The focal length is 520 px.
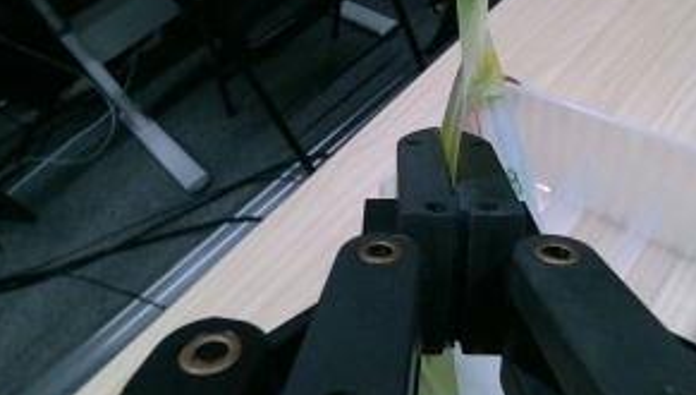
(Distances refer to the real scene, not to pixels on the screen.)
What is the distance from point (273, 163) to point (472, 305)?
4.512ft

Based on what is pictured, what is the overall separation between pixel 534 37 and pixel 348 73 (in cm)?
109.5

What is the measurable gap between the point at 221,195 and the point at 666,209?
122.9 cm

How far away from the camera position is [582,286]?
6.6 centimetres

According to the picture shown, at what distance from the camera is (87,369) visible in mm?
1230

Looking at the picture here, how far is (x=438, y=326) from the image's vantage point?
0.291 ft

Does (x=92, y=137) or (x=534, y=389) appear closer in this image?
(x=534, y=389)

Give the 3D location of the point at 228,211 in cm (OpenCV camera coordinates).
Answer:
(-30.4, 3.5, 138.7)

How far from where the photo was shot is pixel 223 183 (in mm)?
1456

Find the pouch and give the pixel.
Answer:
[467,29]

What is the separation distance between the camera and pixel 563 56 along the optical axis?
0.48 m

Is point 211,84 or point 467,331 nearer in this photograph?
point 467,331

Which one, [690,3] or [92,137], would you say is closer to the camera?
[690,3]

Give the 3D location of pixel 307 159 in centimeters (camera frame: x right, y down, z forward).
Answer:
(-9.7, -9.6, 130.0)

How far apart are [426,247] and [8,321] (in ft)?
5.19

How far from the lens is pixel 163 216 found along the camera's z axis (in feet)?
4.74

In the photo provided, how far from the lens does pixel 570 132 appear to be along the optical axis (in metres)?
0.35

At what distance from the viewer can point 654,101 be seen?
420 mm
